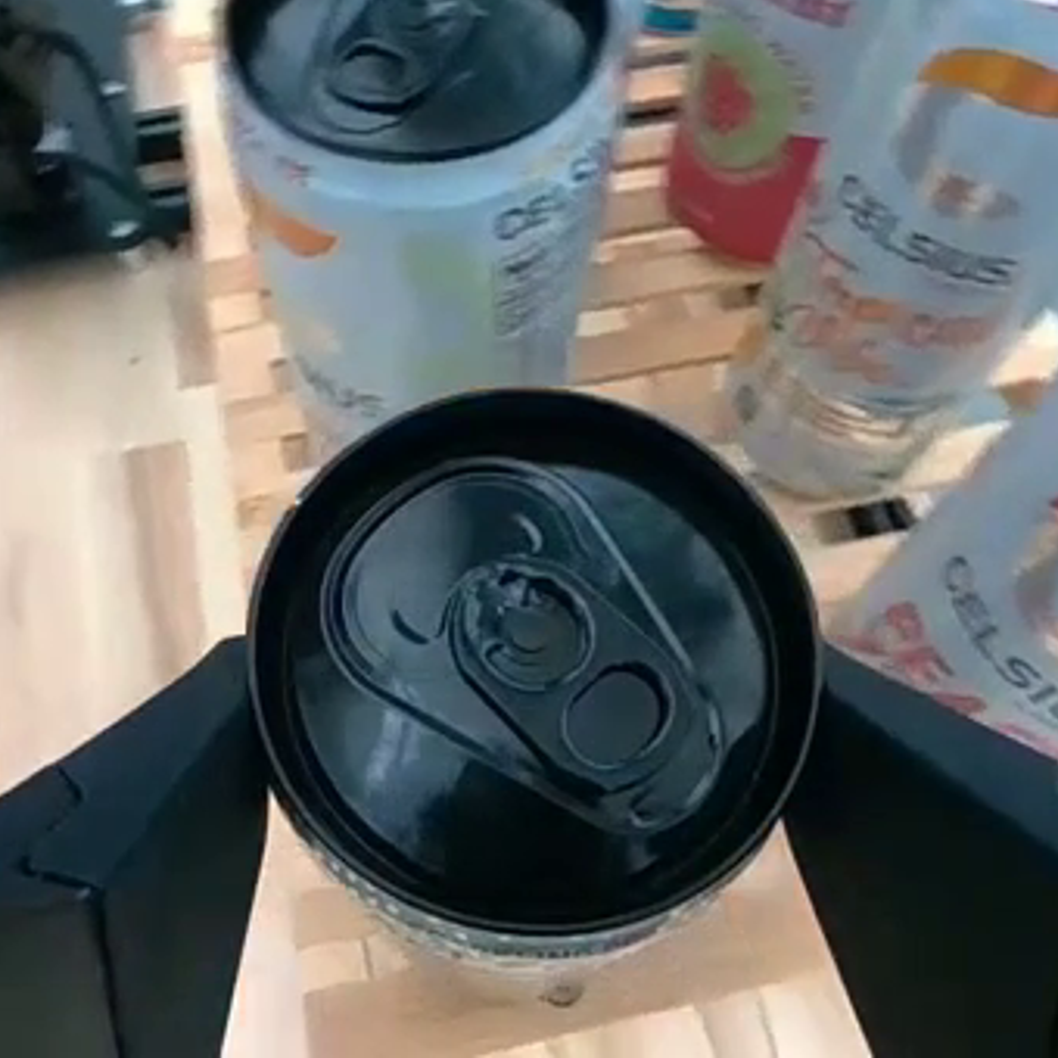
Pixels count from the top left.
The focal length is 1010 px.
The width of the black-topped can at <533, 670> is 52 millimeters.
